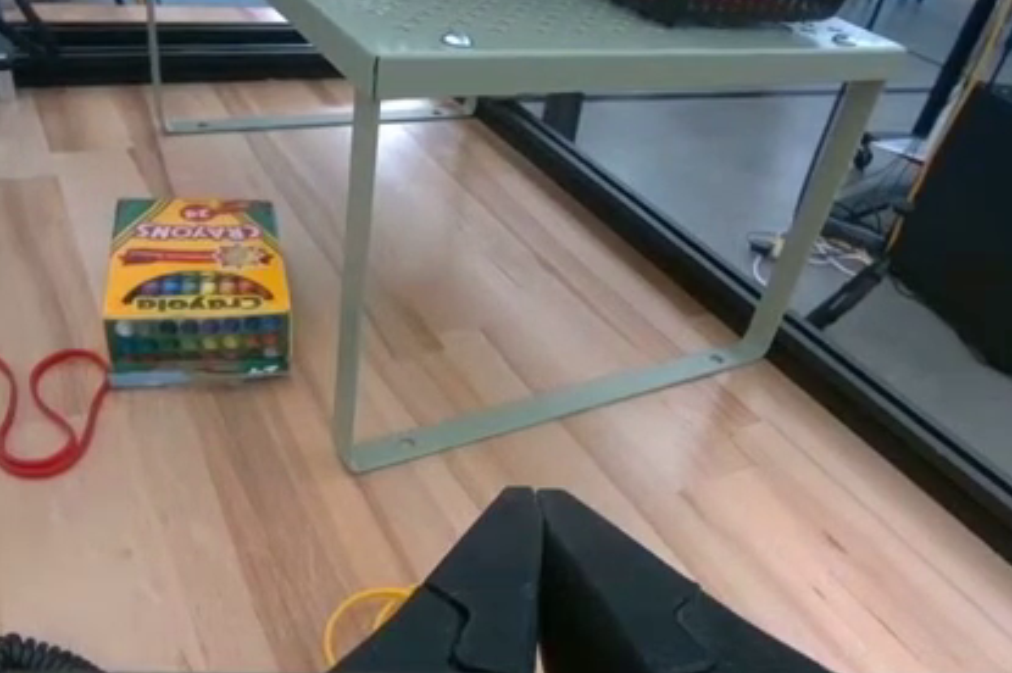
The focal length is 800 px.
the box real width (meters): 0.072
